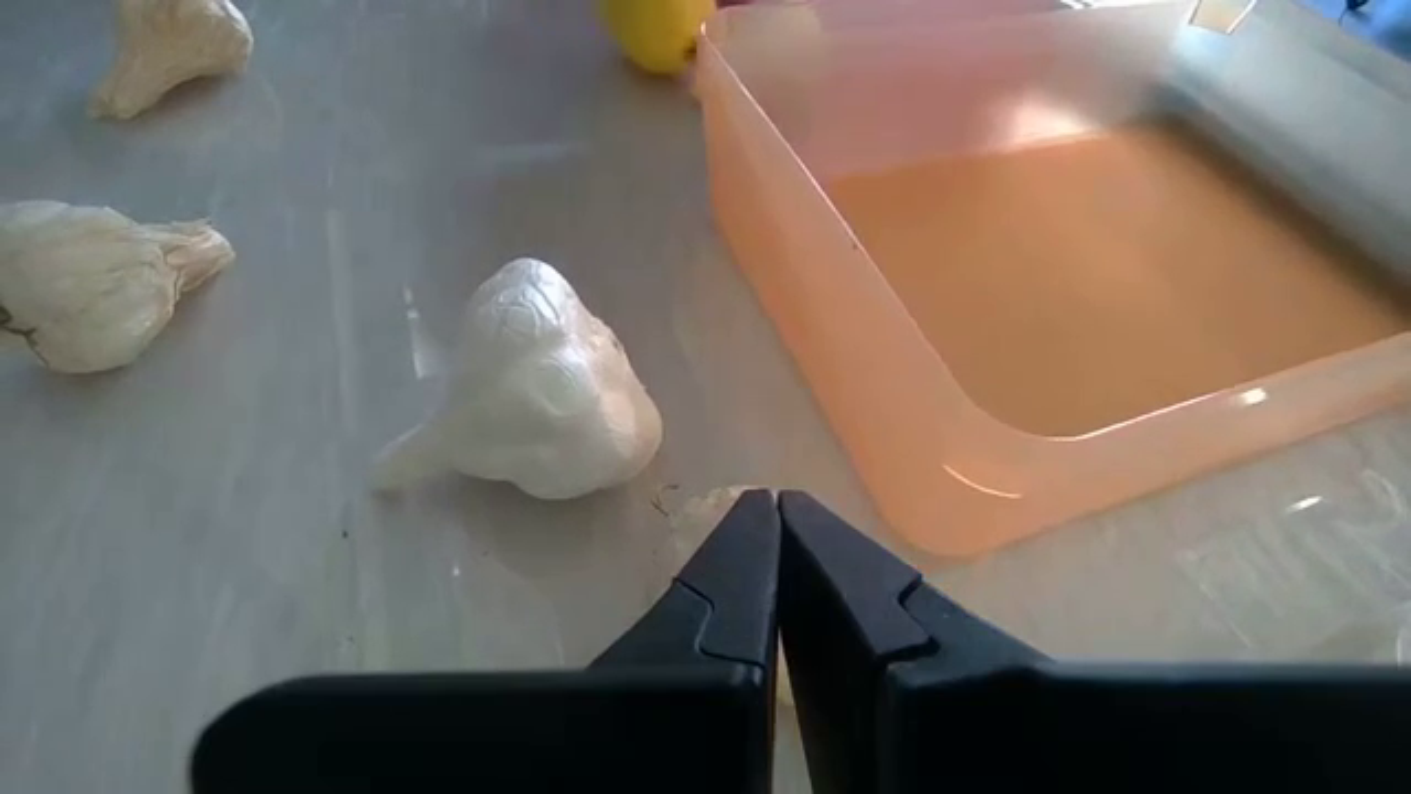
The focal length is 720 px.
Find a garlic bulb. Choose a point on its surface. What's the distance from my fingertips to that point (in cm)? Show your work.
Where the fingertips would meet: pixel (787, 520), depth ≈ 10.9 cm
Garlic bulb: pixel (525, 395), depth ≈ 16.0 cm
Forward = object depth - fingertip depth = 16.0 - 10.9 = 5.1 cm
Right of the fingertips ≈ -5.4 cm
Down from the fingertips ≈ -1.9 cm
Straight-line distance = √(forward² + right² + down²) = √(5.1² + (-5.4)² + (-1.9)²) = 7.7 cm
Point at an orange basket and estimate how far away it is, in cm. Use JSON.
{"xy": [1059, 287], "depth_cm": 26.9}
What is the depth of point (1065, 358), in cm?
24.7
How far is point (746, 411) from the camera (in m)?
0.220
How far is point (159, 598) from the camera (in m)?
0.168
